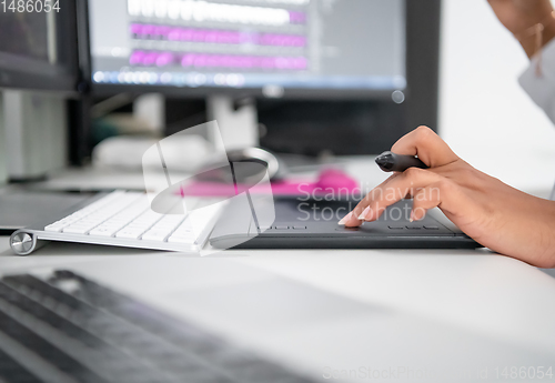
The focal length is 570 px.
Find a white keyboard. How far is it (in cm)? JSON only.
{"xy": [132, 224], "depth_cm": 59.4}
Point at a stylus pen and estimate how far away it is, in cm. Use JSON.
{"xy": [399, 162], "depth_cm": 58.3}
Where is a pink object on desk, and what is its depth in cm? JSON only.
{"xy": [281, 187], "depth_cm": 85.1}
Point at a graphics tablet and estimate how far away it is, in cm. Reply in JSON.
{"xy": [334, 235], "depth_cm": 58.2}
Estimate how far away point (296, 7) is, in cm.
103.5
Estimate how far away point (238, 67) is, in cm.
101.4
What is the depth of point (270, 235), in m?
0.58
